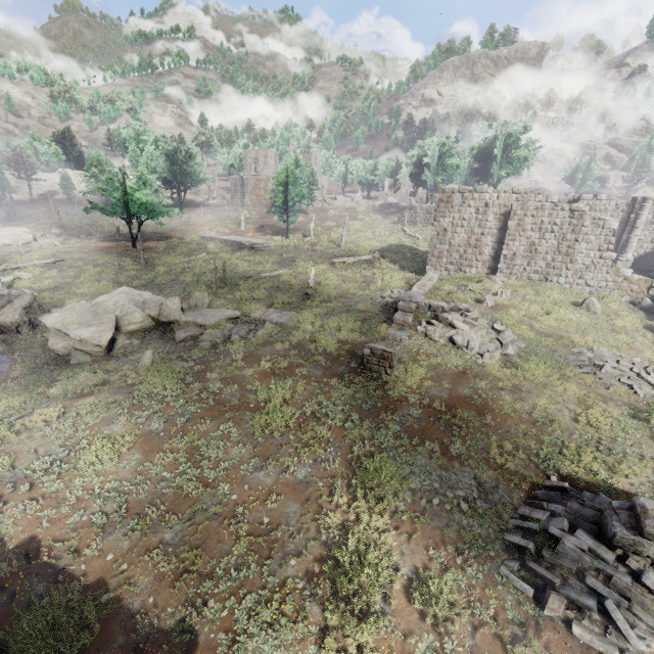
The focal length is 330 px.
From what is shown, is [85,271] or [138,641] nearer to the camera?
[138,641]

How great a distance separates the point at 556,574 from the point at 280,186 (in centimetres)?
4402

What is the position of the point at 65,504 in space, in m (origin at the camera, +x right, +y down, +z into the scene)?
(-6.61, 4.49, 8.28)

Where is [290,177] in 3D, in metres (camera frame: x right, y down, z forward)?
(-4.69, -19.34, 42.25)

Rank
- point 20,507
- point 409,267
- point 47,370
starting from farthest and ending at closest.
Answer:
point 409,267
point 47,370
point 20,507

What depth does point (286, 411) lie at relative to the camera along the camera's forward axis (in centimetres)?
1102

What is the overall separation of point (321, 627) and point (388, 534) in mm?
2375

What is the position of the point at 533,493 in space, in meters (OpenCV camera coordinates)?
(5.83, 4.68, 9.21)

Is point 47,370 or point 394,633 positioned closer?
point 394,633

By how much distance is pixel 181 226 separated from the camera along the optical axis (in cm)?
5666

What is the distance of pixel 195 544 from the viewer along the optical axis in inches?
302

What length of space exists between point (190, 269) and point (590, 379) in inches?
1271

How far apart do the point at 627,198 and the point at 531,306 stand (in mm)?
67357

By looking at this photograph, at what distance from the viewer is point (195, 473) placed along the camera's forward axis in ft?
30.5

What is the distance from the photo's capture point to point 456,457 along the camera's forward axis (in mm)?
10180

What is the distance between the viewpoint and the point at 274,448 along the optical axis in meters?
10.3

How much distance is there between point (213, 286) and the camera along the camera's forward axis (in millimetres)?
25250

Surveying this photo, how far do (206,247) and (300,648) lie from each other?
43.3 metres

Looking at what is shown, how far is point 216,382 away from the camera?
483 inches

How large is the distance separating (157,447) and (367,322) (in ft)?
36.7

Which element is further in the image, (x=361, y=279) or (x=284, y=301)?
(x=361, y=279)

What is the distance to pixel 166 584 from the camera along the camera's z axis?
695cm

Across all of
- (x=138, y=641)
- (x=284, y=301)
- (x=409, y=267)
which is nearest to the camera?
(x=138, y=641)
